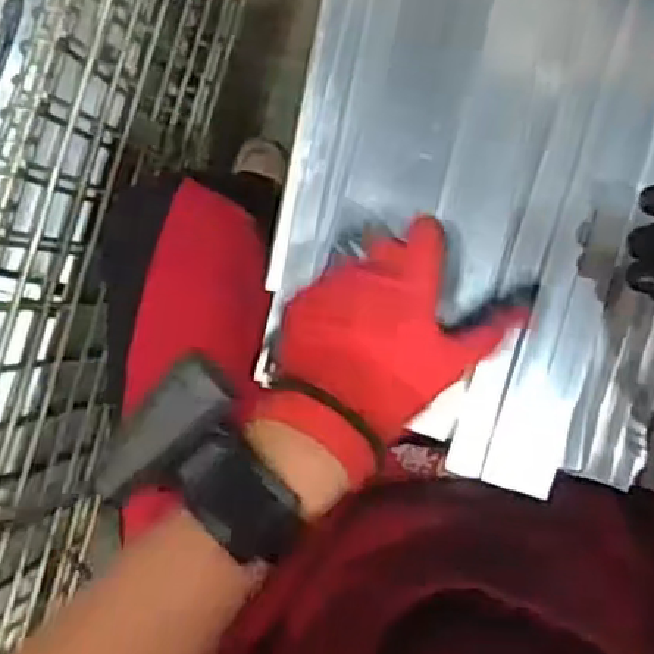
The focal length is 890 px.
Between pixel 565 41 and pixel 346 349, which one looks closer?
pixel 346 349

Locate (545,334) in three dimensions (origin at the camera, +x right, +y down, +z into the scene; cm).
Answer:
(13.1, 0.5, 52.1)

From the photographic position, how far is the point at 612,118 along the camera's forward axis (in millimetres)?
528

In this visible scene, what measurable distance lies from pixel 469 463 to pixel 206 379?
19.3cm

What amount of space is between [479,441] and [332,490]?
5.81 inches

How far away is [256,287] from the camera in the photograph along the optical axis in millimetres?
584

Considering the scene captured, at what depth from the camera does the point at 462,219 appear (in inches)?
21.99

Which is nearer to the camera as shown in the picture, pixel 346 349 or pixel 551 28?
pixel 346 349

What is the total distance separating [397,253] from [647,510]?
23.6 cm

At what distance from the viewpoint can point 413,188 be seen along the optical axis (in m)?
0.554

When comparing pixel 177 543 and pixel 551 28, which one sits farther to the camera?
pixel 551 28

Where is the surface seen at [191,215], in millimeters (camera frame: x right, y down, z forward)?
(-89, -76, 609)

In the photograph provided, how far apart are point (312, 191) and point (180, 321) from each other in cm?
11.5

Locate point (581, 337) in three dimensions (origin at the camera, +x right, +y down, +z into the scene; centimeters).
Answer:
(15.3, 0.7, 52.2)

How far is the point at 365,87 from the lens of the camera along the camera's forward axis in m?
0.543

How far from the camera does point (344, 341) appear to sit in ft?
1.374

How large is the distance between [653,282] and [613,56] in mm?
159

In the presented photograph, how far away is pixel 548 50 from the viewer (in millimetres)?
545

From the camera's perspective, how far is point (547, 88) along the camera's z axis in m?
0.542

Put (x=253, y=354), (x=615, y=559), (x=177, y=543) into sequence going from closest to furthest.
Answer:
1. (x=177, y=543)
2. (x=615, y=559)
3. (x=253, y=354)

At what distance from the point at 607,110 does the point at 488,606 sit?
0.304 m

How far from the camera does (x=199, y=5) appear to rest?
0.863 metres

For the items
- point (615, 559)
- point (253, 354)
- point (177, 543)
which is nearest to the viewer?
point (177, 543)
